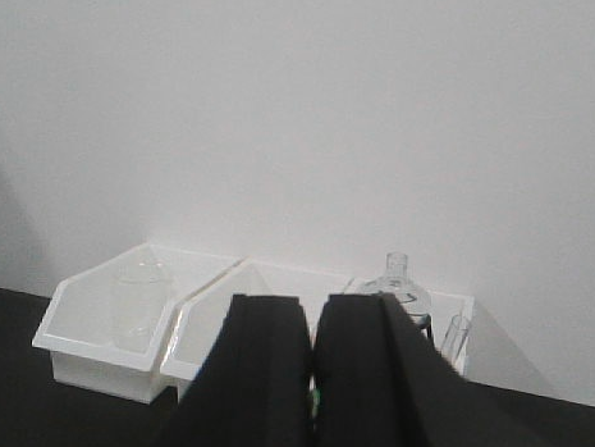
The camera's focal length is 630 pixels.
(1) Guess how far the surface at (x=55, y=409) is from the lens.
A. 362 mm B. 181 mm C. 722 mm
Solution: C
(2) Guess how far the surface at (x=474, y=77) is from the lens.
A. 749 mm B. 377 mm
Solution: A
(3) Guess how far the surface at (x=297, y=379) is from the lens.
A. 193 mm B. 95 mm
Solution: B
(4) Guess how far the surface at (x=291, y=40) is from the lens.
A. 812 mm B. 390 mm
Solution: A
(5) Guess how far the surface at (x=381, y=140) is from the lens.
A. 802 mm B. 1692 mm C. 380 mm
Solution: A
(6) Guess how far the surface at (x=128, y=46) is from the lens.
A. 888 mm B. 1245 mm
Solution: A
